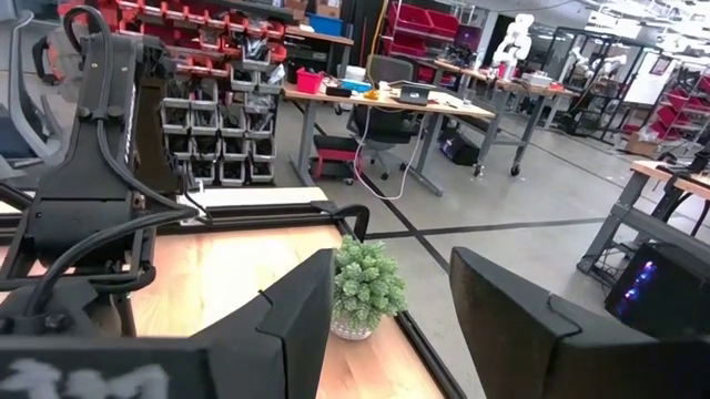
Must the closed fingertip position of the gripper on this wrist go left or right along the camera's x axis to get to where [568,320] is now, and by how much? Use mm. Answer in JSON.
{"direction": "right", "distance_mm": 26}

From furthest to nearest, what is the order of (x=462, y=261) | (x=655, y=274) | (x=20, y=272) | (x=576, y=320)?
(x=655, y=274) → (x=20, y=272) → (x=462, y=261) → (x=576, y=320)

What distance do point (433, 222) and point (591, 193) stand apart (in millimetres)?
2407

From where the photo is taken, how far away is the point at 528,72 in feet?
12.427

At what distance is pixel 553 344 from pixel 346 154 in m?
2.831

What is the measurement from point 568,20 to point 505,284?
21.552ft

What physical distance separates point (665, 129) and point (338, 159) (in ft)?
15.539

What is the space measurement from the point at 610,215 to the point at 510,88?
1.565 meters

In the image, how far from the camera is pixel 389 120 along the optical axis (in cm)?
297.1

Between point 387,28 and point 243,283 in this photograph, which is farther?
point 387,28

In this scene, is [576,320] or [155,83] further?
[155,83]

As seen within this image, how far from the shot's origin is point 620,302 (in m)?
2.113

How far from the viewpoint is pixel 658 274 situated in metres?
1.947

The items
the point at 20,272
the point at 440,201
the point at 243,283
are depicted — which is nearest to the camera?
the point at 20,272

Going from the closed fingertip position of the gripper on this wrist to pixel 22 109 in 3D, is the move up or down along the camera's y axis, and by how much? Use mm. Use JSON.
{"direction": "up", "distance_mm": 413}

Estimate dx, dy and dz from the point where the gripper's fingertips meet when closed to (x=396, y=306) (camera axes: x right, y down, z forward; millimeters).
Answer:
(47, 131, 402)

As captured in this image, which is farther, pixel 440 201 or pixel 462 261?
pixel 440 201

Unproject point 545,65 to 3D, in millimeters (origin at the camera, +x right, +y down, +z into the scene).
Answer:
(2850, -2042, 5385)

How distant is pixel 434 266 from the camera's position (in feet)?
7.205

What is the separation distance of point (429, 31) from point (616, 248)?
3618 mm

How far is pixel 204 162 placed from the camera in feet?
7.242

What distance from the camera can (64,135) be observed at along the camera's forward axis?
1.919 metres

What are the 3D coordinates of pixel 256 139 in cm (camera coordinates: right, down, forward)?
(-63.0, -39.3, 227.2)

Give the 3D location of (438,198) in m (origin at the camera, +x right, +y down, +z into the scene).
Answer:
(0.705, -0.019, 3.082)

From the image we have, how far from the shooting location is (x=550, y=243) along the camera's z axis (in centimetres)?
273.6

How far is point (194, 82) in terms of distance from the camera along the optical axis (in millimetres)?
2037

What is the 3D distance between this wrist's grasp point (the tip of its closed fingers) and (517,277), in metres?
0.038
